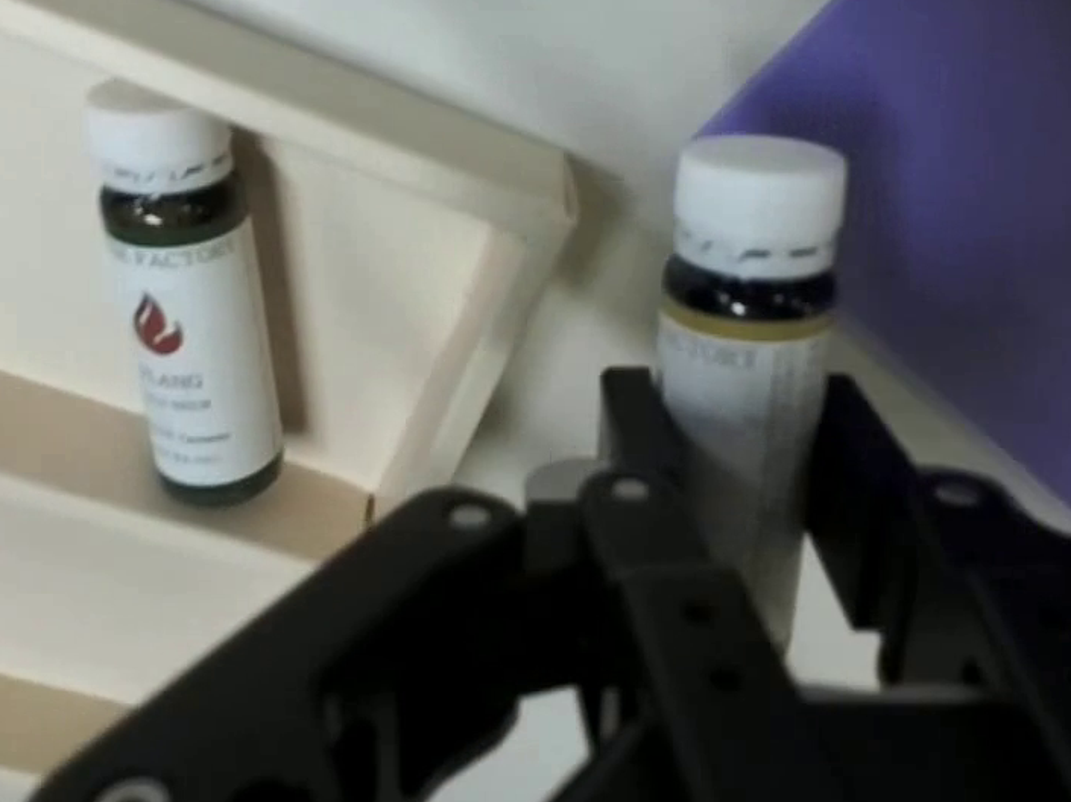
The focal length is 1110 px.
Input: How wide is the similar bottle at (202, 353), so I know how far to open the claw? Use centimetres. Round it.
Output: 2
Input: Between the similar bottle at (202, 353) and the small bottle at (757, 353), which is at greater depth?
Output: similar bottle
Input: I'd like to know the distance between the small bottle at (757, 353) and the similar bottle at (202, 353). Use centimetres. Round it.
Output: 10
